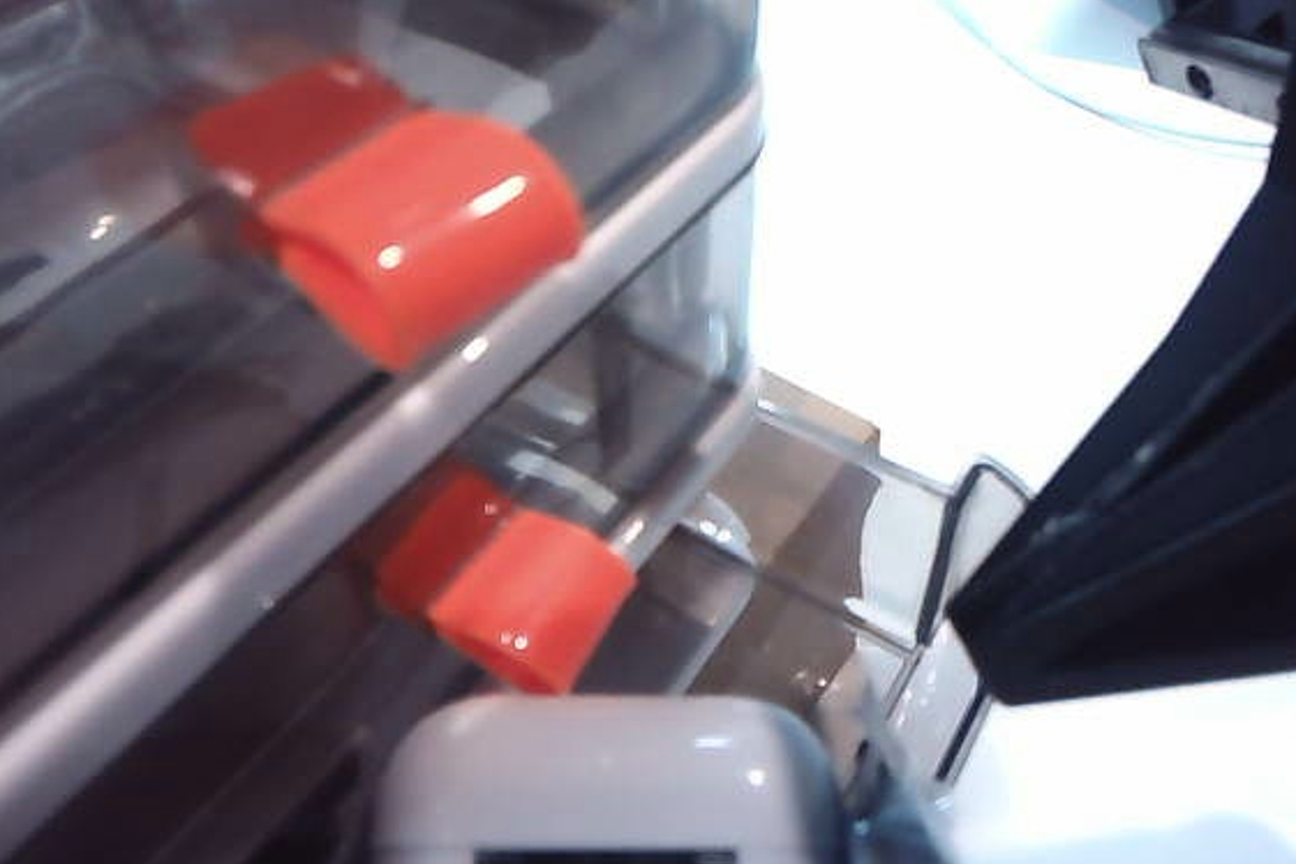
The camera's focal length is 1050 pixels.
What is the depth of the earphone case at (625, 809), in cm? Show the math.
Real span ≈ 3.8 cm
Endpoints: (373, 809), (842, 809)
Span in the image = 842 − 373 = 469 px
Depth = focal length × real span ÷ span in the image = 1050 × 3.8 ÷ 469 = 8.5 cm
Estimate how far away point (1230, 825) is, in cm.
25.3
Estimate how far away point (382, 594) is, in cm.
10.8
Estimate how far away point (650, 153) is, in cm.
10.8
